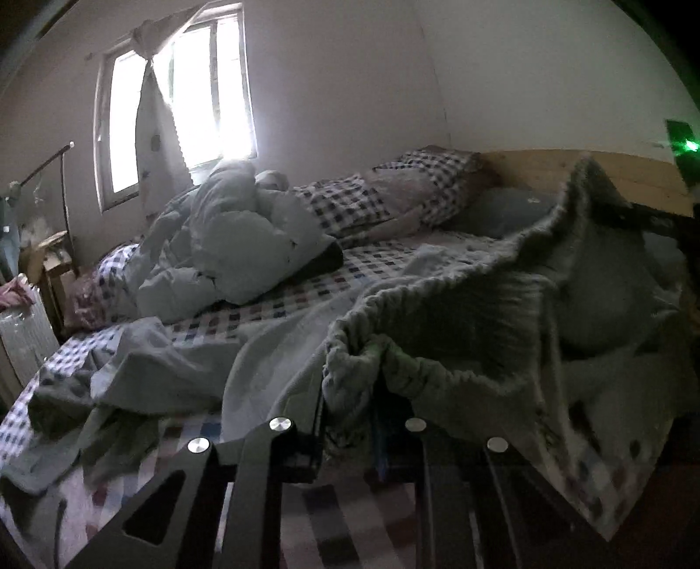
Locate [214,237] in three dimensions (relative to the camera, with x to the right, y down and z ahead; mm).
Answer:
(-282, -143, 522)

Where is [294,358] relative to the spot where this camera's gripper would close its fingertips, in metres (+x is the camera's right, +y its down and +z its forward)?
(-0.046, 0.014, 0.109)

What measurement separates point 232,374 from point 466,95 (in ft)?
5.645

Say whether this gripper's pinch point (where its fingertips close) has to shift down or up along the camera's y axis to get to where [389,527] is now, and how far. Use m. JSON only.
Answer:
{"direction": "down", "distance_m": 0.121}

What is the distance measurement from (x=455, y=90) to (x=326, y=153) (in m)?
0.915

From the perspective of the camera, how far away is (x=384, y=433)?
0.072m

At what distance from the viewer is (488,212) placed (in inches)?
36.85

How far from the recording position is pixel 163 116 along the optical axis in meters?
0.855

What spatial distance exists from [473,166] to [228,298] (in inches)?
42.83

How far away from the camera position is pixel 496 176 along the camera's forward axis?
1.026 metres

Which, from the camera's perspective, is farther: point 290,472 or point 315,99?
point 315,99

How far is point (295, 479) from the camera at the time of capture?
6.2cm

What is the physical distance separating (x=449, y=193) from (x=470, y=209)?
0.139m

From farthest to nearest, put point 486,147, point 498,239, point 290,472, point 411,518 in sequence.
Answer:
point 486,147 → point 498,239 → point 411,518 → point 290,472

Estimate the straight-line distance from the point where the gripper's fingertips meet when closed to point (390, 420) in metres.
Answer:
0.055

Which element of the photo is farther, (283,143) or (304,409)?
(283,143)

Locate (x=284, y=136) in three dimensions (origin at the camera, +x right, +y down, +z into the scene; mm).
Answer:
(-305, -848, 1150)

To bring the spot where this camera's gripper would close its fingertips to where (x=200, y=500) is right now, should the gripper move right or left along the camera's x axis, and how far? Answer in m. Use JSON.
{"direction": "left", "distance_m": 0.034}

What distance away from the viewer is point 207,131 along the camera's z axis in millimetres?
1104

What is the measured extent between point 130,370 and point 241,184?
0.518m

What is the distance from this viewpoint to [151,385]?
0.251 metres

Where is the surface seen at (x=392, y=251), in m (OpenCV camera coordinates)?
(0.148, -0.162, 0.818)

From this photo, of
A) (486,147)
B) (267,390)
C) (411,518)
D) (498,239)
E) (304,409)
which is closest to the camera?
(304,409)

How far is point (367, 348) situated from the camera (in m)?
0.096

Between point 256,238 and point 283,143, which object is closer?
point 256,238

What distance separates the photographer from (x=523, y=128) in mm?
850

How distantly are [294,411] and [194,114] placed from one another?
1652 mm
